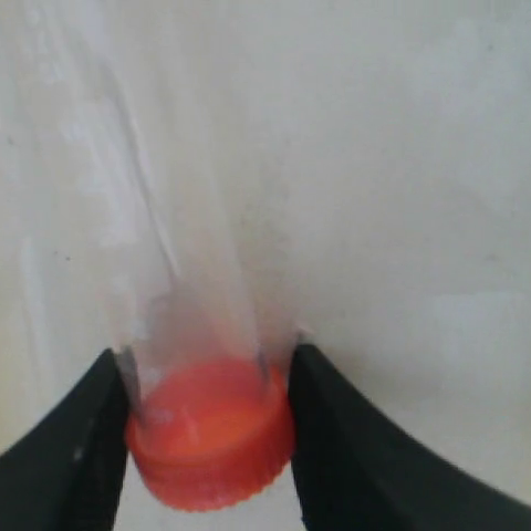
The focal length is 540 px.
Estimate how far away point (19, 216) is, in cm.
11.3
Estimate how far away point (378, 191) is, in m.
0.10
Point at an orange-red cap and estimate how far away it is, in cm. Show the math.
Pixel: (211, 441)
Edges: (132, 453), (291, 417)
Apparent size = √((291 - 132)² + (453 - 417)²) = 163 px
True size ≈ 3.1 cm
Distance from the camera = focal length · true size / apparent size = 540 · 3.1 / 163 = 10.3 cm
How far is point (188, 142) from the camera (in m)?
0.10
